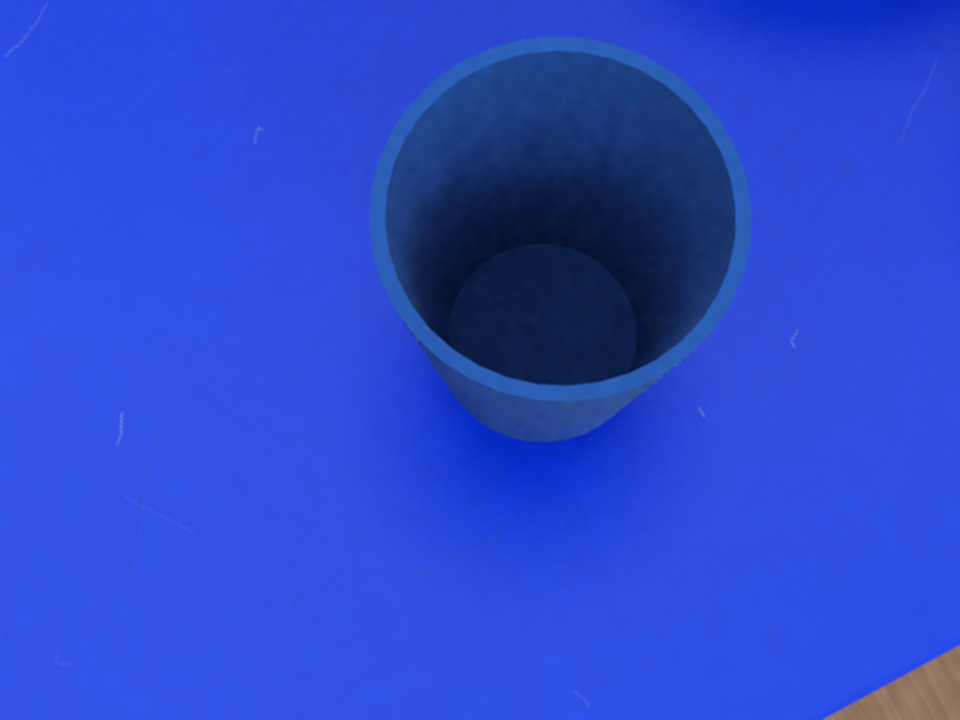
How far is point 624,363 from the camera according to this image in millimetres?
440

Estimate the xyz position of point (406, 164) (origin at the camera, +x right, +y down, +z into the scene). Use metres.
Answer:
(-0.014, -0.038, 0.363)

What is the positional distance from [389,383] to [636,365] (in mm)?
60

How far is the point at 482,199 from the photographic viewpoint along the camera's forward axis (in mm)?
413

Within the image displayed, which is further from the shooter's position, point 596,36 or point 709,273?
point 596,36

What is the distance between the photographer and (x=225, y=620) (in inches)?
16.90

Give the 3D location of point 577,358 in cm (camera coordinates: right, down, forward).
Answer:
(2.3, 0.0, 44.0)

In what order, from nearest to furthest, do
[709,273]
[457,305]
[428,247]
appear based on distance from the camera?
[709,273] → [428,247] → [457,305]

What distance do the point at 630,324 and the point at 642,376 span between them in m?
0.098

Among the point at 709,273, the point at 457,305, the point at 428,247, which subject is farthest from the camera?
the point at 457,305

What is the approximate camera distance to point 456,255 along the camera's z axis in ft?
1.398

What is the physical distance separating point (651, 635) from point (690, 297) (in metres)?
0.089

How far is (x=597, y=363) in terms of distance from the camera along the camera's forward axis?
1.443ft

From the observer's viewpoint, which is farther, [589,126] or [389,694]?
[389,694]

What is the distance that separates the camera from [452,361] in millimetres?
345

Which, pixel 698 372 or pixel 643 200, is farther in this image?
pixel 698 372

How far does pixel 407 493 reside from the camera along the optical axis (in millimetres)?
437

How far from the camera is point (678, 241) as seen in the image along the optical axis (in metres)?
0.395

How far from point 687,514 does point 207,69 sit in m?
0.162

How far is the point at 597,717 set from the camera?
425 millimetres

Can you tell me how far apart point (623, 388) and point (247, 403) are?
0.127m

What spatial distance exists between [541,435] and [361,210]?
2.98 inches

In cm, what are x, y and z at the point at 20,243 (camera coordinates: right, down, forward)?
(-11.2, -2.8, 45.0)
